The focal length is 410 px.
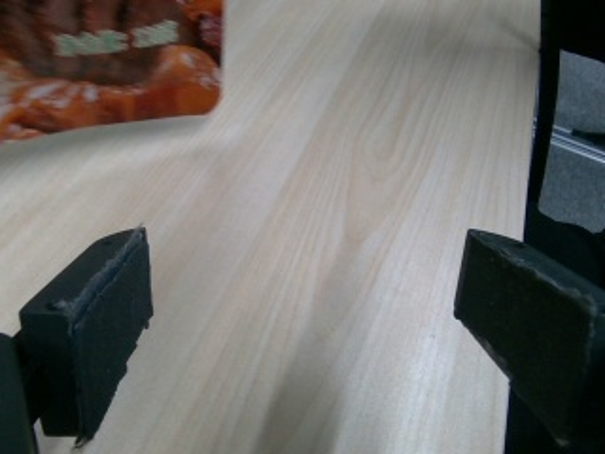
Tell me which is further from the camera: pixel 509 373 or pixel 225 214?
pixel 225 214

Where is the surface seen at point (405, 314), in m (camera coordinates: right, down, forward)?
(0.039, 0.033, 0.160)

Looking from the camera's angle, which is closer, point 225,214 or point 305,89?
point 225,214

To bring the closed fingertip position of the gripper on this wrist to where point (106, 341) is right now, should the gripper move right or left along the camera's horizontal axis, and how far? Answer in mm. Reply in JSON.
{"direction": "left", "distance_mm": 35}

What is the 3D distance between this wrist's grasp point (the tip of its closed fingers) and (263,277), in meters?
0.05

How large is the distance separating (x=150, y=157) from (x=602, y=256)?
0.30 metres

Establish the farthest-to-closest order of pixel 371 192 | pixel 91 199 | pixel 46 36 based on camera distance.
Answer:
pixel 371 192
pixel 91 199
pixel 46 36

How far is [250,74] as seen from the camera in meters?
0.22

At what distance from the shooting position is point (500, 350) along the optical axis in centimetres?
8.6

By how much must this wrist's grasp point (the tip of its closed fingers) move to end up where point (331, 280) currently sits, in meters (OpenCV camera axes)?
(0.011, 0.013, 0.047)

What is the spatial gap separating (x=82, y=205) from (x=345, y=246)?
10.8cm

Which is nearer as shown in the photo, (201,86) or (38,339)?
(38,339)

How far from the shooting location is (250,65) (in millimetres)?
222

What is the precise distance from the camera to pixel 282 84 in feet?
0.71

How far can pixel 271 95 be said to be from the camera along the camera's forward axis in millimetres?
212

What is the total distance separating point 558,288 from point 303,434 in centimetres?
9.1

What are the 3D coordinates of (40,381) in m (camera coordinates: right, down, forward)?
(-0.041, 0.024, 0.061)

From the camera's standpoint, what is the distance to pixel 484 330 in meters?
0.09

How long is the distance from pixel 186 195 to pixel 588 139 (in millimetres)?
1404

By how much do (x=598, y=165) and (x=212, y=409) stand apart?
1390mm

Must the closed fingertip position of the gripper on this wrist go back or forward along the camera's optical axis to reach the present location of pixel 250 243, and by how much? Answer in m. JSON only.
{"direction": "forward", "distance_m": 0.050}

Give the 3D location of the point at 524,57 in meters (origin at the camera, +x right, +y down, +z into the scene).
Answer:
(0.138, -0.106, 0.268)

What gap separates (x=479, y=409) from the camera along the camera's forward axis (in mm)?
146

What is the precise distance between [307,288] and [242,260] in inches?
1.07

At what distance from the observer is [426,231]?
182 millimetres

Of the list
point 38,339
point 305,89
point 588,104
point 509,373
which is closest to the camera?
point 38,339

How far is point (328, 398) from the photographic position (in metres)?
0.14
